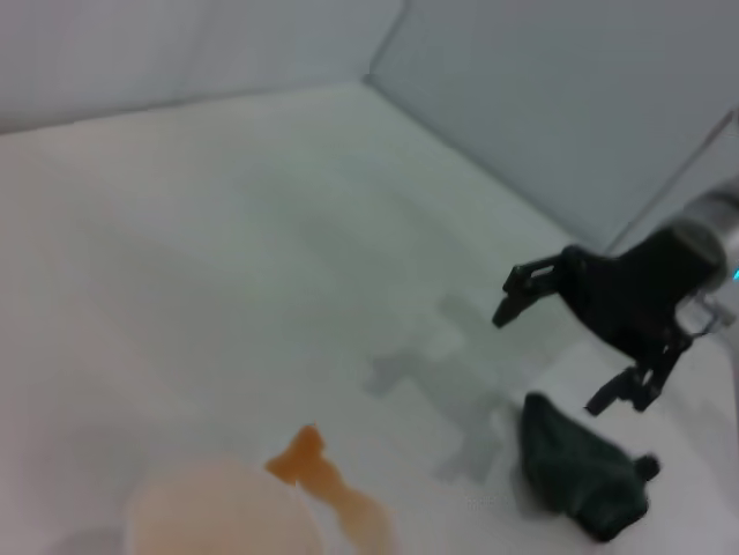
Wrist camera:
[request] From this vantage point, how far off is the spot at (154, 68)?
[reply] Roughly 55.8 centimetres.
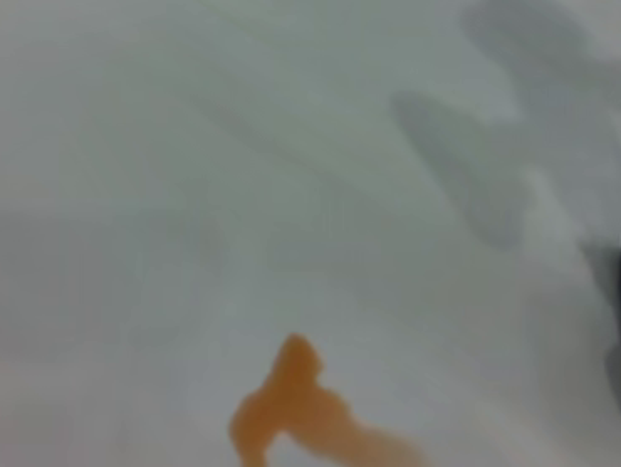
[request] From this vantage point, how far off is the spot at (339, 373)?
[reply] Roughly 39.8 centimetres.
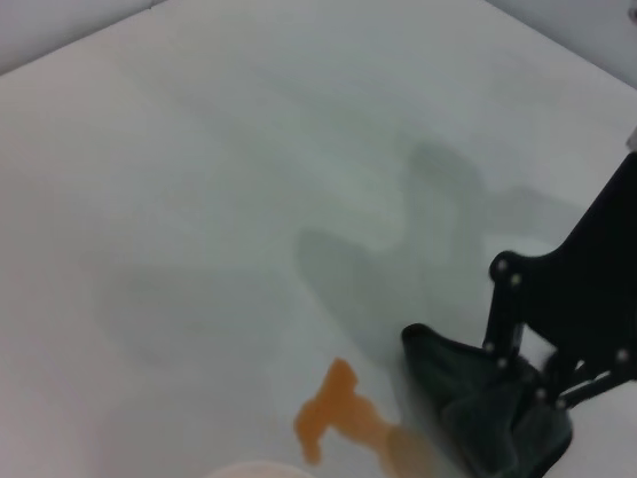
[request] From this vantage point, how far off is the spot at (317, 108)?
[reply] Roughly 55.2 centimetres.
